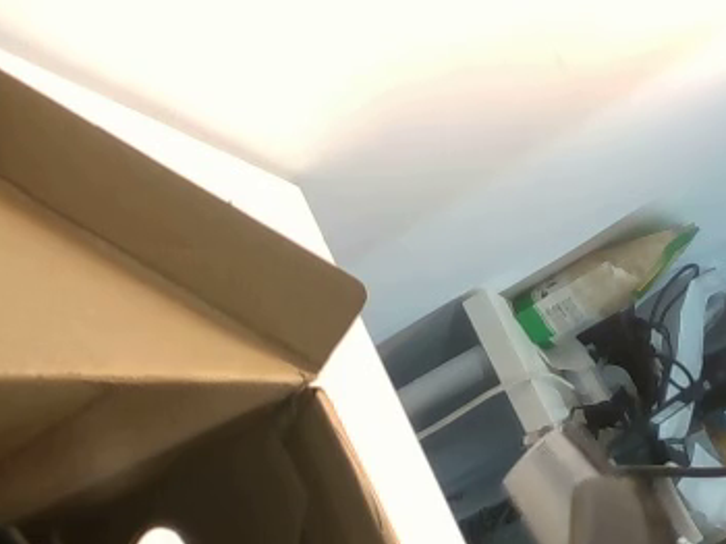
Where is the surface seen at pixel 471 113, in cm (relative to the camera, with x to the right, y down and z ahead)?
(9.0, -13.2, 104.6)

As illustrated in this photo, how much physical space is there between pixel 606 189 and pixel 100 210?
0.891m

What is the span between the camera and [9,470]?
386mm

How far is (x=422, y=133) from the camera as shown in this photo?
1.043m

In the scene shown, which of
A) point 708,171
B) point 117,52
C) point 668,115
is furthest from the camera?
point 708,171

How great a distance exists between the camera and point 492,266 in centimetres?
140.5

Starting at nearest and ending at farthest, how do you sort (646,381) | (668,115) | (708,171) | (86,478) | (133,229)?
(86,478) → (133,229) → (668,115) → (708,171) → (646,381)

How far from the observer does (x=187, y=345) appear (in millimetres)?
430

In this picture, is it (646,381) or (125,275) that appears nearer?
(125,275)

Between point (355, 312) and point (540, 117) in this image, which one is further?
point (540, 117)

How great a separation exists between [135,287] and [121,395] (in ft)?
0.353

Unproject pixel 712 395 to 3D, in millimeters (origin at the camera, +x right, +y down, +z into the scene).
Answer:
(571, 202, 2024)

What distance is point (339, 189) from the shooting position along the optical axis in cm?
107.4

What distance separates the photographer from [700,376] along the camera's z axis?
1895mm

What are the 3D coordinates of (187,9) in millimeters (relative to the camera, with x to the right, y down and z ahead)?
(-104, -156, 766)

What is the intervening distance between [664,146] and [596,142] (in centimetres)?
12.5

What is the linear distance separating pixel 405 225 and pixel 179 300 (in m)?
0.718

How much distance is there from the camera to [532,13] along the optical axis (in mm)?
943

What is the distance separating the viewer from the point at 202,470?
1.624ft

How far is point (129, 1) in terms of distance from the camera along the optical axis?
2.418 ft

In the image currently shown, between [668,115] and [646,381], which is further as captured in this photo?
[646,381]

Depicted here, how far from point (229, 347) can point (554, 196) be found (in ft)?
2.902

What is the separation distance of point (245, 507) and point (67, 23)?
1.179 feet
